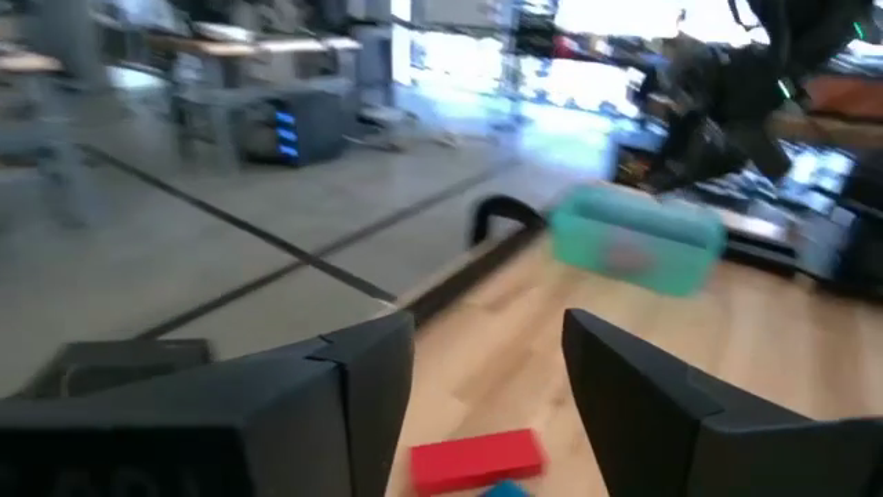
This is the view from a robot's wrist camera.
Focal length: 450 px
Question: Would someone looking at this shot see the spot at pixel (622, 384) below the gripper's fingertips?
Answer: Yes.

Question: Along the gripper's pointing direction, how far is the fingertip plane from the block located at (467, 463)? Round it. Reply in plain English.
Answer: About 13 centimetres, forward only.

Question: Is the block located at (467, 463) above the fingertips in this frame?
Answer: No.

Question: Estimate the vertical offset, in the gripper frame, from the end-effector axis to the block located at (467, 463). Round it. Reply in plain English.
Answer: Move the gripper 18 centimetres down.

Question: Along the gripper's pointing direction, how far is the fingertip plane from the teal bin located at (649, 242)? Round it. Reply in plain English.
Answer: About 37 centimetres, forward only.

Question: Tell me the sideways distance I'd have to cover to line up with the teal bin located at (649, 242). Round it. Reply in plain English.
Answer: Should be 21 centimetres right.

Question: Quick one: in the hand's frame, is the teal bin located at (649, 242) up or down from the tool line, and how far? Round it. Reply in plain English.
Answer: It's 10 centimetres down in the gripper's frame.

